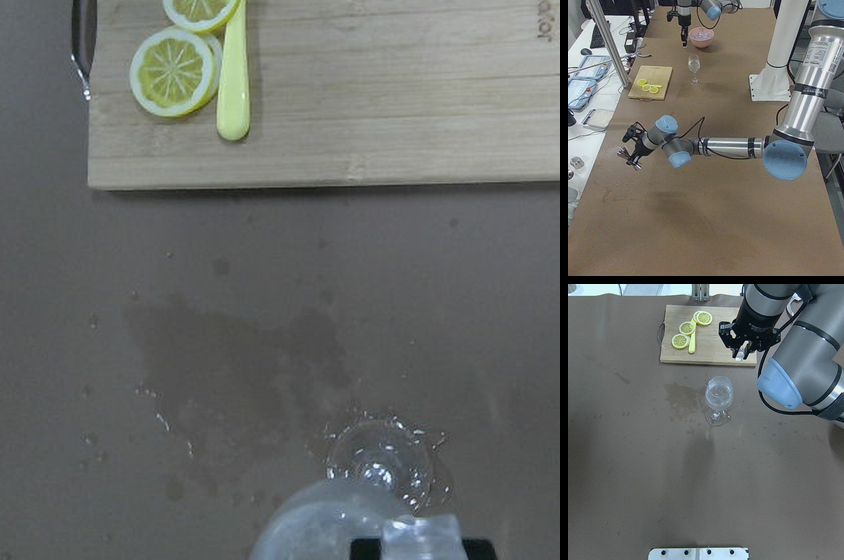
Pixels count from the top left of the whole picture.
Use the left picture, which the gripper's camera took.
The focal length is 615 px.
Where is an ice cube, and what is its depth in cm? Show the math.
Pixel: (422, 539)
Edges: (382, 537), (460, 537)
Size in the image = 460 - 382 = 78 px
Real size ≈ 2.0 cm
Depth = focal length × real size / size in the image = 615 × 2.0 / 78 = 15.8 cm
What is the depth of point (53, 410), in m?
0.434
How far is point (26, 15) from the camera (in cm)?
45.3
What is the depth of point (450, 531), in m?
0.157
